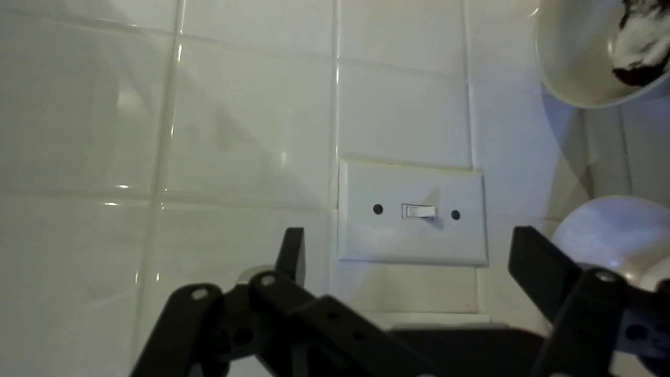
**Question:** distance camera the white toggle light switch seen at <420, 212>
**Answer:** 27.3 centimetres

**Question:** The spot at <654, 153> farther than the spot at <19, 340> by?
**Answer:** 7.4 centimetres

**Question:** What is the depth value of the white rectangular wall plate seen at <361, 237>?
**Answer:** 26.0 centimetres

**Question:** which is nearer, the white bowl seen at <562, 78> or the spot at <10, 169>
**Answer:** The spot at <10, 169>

**Question:** How far does the spot at <249, 304> lie from the point of view of this shot?
**Answer:** 11.2 centimetres

**Question:** distance the white toggle light switch seen at <420, 212> and the white rectangular wall plate seen at <361, 237>
**Answer:** 4.7 centimetres

**Question:** How much distance separates the camera from the spot at <281, 158>?
**Answer:** 26.4 centimetres

**Question:** Is the spot at <481, 26> nearer to the camera than the spot at <310, 206>, or the other way round?
**Answer:** The spot at <310, 206>

